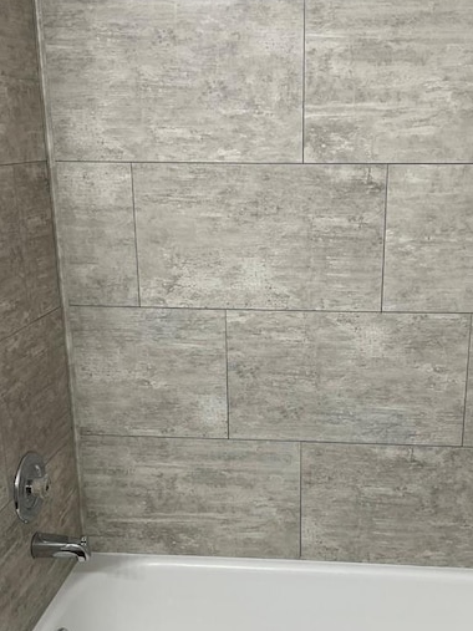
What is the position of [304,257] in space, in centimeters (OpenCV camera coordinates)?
(19, -16, 220)

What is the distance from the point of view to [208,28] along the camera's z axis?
2.12 metres

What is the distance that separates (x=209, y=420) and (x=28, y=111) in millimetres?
956

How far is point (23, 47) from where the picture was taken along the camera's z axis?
2.11m

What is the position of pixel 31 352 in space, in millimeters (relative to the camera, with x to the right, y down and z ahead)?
(-528, 99, 2110)

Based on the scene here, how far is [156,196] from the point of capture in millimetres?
2228

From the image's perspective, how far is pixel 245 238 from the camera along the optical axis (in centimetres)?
222

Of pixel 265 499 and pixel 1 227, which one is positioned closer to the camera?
pixel 1 227

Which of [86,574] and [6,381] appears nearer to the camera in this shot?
[6,381]

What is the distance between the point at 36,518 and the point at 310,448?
78cm

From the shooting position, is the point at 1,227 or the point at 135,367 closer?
the point at 1,227

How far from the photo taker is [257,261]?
2223mm

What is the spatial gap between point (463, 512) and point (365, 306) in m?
0.68

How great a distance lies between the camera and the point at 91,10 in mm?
2165

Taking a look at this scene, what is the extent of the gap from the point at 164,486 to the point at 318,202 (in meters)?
0.96

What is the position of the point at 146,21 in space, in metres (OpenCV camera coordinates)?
(-0.23, -0.75, 2.15)

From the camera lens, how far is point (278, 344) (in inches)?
88.9

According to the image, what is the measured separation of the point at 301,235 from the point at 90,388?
77cm

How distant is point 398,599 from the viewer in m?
2.29

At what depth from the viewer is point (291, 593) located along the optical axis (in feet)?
7.68

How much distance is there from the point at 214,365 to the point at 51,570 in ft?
2.40
